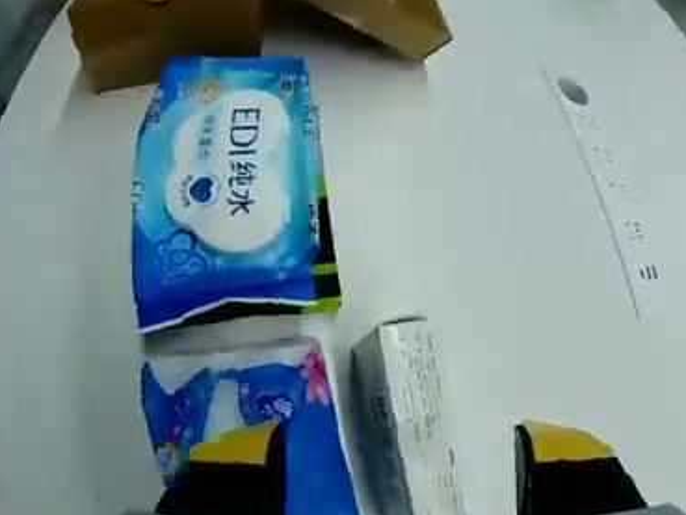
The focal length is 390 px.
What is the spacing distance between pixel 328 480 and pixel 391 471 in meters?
0.03

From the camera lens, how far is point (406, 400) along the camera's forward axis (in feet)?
0.53

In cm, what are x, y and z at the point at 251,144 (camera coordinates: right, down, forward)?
(-5.7, -6.8, 22.7)

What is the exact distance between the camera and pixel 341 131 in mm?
284

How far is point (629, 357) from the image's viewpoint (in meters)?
0.24

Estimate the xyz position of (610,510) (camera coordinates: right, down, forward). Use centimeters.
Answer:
(5.2, 5.2, 5.3)

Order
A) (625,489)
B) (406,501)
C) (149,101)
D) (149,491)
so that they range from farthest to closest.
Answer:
(149,101) → (149,491) → (406,501) → (625,489)

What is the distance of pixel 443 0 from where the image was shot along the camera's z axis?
37.5 centimetres

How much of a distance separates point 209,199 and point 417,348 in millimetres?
138

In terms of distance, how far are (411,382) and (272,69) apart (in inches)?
8.62

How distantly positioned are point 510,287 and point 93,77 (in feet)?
1.22

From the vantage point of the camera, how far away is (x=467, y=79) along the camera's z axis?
326 millimetres

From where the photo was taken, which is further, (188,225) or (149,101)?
(149,101)

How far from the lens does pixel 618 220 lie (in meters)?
0.29

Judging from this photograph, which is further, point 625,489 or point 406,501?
point 406,501

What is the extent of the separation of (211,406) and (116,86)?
0.909ft

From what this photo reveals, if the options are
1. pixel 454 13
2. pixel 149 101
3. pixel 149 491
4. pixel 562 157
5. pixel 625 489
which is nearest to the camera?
pixel 625 489

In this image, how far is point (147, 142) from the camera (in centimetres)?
22.7

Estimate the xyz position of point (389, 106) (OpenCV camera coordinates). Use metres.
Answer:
(0.035, -0.122, 0.299)

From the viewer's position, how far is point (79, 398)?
194 millimetres

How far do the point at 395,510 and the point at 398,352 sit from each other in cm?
8.2

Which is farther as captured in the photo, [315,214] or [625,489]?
[315,214]

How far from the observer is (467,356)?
23.3 cm
